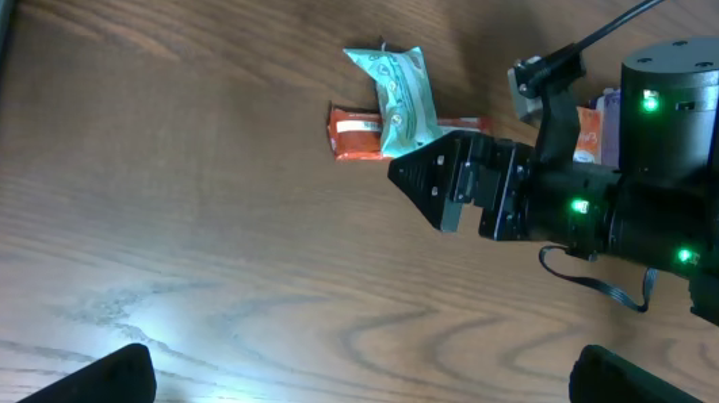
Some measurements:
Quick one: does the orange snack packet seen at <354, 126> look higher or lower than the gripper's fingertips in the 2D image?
higher
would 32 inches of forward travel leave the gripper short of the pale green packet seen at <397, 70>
nope
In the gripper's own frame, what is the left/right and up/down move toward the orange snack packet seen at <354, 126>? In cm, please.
0.5 centimetres to the left, 3.2 centimetres down
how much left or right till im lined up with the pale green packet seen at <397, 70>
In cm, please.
3.3 centimetres to the right
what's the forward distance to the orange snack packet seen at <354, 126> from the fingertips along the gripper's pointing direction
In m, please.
approx. 0.326 metres
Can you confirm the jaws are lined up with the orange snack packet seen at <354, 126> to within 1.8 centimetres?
nope
